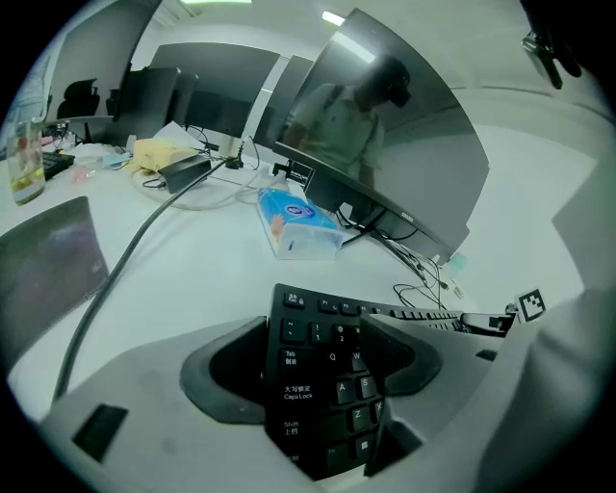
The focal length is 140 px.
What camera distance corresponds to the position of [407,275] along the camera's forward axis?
0.311 m

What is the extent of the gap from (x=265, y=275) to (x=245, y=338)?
7.4 cm

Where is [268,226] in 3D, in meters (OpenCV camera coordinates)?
(-0.056, -0.024, 0.187)

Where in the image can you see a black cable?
(125, 260)

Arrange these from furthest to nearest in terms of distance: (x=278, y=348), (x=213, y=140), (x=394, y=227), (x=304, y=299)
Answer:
(x=213, y=140)
(x=394, y=227)
(x=304, y=299)
(x=278, y=348)

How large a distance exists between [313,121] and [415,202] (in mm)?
261

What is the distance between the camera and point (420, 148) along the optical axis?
0.213m

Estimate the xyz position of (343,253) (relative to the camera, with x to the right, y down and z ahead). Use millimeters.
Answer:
(59, 15, 255)

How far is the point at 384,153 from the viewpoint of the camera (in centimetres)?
21.2

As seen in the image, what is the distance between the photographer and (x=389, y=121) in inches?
7.24

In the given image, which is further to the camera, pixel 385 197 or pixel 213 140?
pixel 213 140

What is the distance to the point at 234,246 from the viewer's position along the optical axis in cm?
15.7

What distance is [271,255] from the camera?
0.571 feet

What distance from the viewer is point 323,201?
375 millimetres

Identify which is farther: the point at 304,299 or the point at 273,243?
the point at 273,243

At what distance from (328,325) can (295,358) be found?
0.037 metres

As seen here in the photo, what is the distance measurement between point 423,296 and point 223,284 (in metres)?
0.370

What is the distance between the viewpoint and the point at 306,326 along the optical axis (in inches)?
4.14
